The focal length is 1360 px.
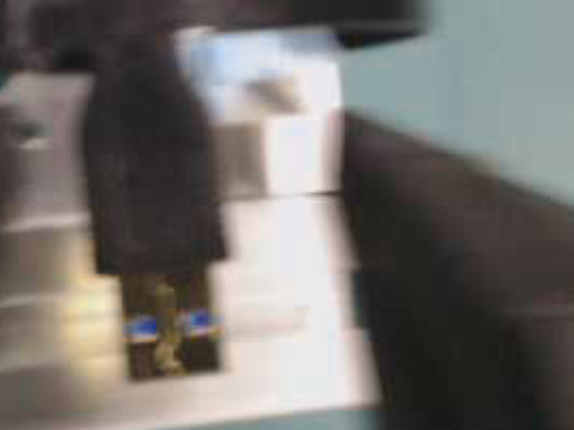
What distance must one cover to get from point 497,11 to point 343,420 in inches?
2.81

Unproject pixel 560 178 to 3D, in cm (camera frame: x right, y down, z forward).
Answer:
(2.6, -0.4, 13.5)

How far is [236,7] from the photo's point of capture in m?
0.128

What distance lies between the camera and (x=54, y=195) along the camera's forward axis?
0.181 meters

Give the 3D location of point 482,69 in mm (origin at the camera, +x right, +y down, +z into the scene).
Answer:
(32, -24, 228)

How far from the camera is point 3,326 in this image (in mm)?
177

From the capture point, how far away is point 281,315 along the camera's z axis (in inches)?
7.48

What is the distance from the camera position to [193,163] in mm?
152

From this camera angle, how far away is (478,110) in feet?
0.747

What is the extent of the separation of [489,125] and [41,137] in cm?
8.1

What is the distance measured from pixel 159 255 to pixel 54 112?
38 millimetres

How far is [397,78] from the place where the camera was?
224mm

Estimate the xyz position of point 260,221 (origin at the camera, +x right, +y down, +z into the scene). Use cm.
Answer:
(-0.4, 0.1, 18.8)

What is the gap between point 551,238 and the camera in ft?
0.408

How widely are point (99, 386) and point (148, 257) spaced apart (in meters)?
0.035

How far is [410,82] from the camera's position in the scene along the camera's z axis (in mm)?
224

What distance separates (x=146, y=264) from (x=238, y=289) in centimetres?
3.8
